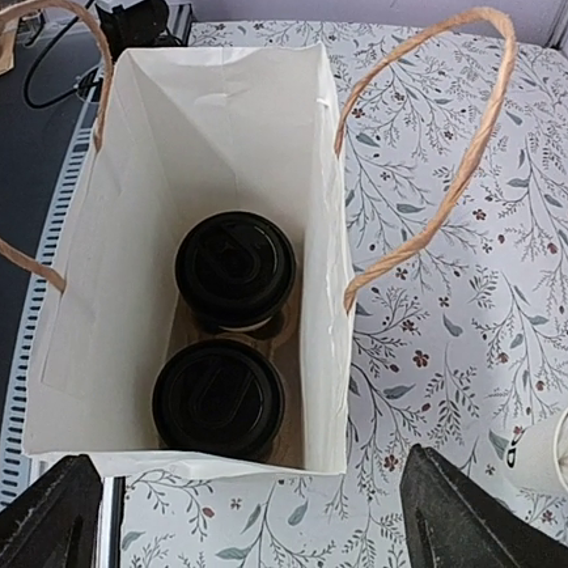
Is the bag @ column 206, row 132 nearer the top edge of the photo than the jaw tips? Yes.
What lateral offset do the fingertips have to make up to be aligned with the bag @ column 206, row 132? Left by 2.3 cm.
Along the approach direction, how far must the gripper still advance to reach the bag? 22.5 cm.
